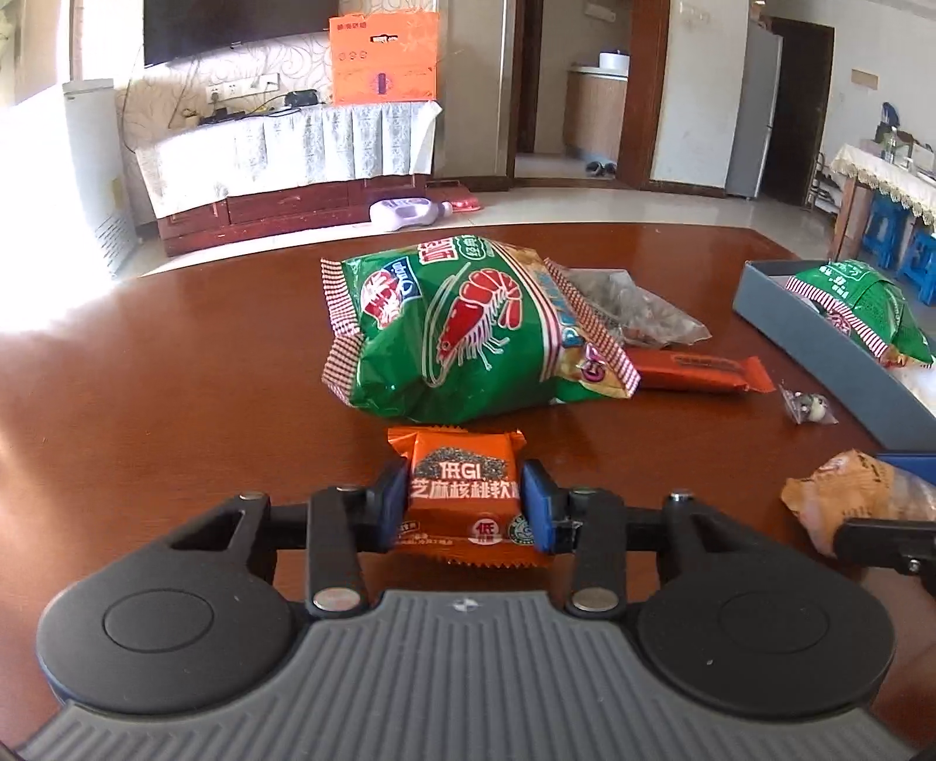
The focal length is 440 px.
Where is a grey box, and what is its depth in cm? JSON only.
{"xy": [794, 326], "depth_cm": 24.6}
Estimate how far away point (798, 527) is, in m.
0.151
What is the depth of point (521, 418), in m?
0.210
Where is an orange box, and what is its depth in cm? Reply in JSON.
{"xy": [385, 57], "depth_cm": 132.1}
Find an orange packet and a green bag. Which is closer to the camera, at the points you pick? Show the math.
Orange packet: at (463, 513), depth: about 12.8 cm
Green bag: at (460, 328), depth: about 18.6 cm
Compare the depths: 12.8 < 18.6
Answer: orange packet
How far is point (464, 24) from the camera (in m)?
1.618
